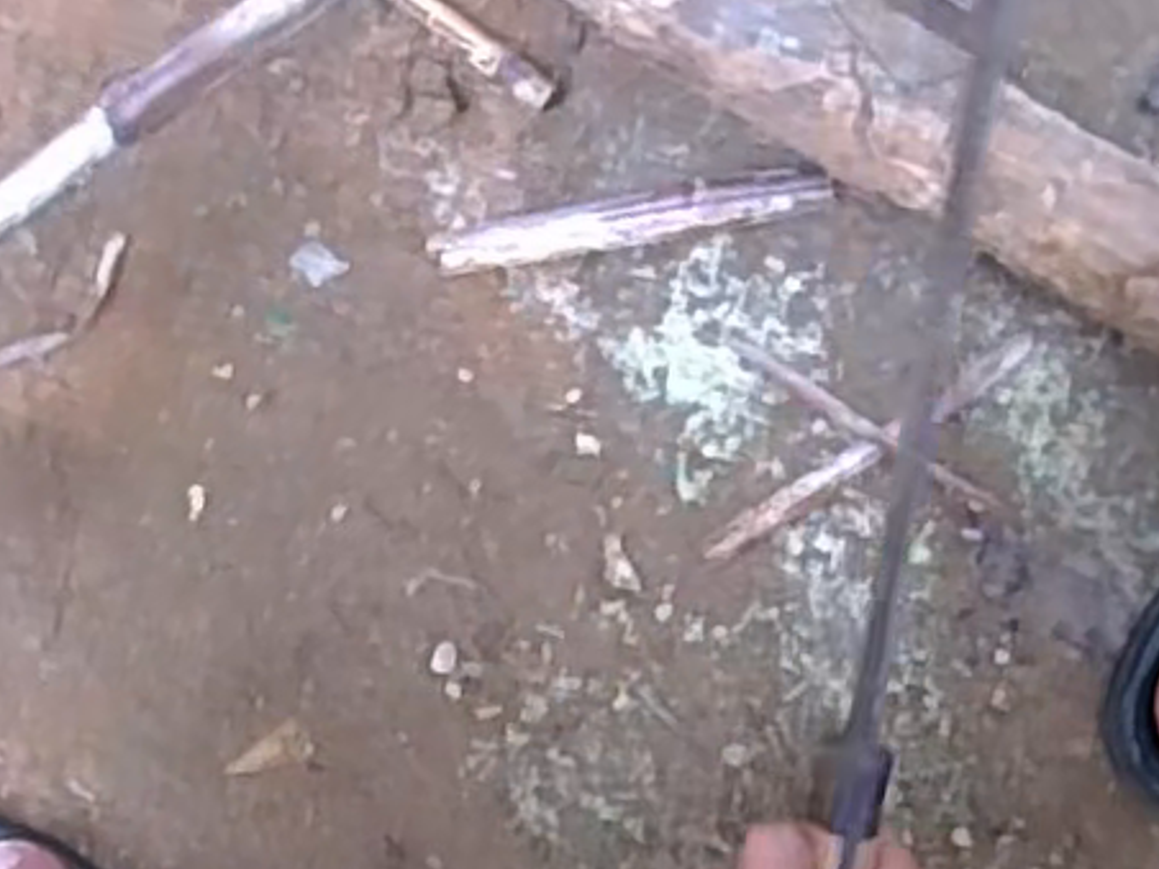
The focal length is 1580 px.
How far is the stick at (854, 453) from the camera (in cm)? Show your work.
Endpoints: (739, 354), (1036, 342)
Actual size ≈ 13.1 cm
Size in the image = √((1036 − 739)² + (354 − 342)²) = 297 px
Depth = focal length × actual size / size in the image = 1580 × 13.1 / 297 = 69.7 cm
